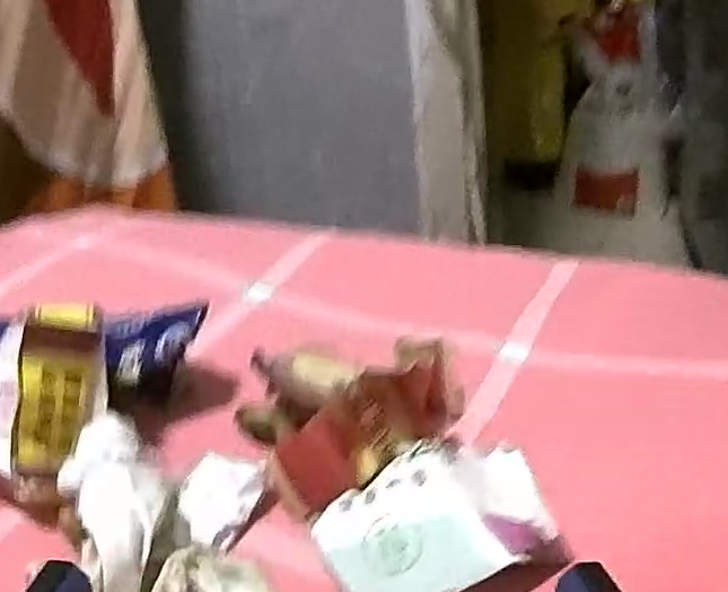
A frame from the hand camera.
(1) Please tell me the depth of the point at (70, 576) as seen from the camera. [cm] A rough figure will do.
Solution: 10
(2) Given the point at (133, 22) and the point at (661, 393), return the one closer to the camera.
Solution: point at (661, 393)
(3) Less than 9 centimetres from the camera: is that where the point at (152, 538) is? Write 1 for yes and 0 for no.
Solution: 0
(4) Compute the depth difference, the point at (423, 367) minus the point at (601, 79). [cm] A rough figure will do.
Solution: -120
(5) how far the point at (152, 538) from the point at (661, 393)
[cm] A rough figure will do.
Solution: 15
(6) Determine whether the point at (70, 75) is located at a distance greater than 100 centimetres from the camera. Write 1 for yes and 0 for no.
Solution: 0
